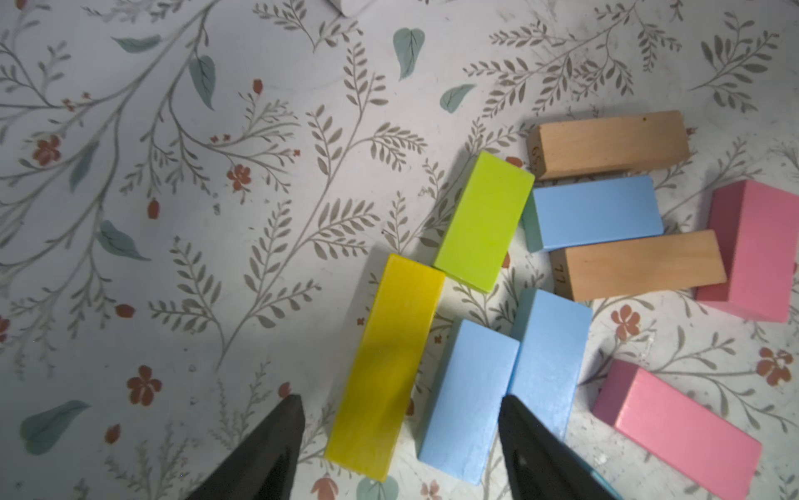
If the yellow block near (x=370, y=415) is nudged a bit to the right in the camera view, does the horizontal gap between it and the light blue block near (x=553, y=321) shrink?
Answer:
yes
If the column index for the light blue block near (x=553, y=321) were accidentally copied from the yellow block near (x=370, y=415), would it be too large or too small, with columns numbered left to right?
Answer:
too small
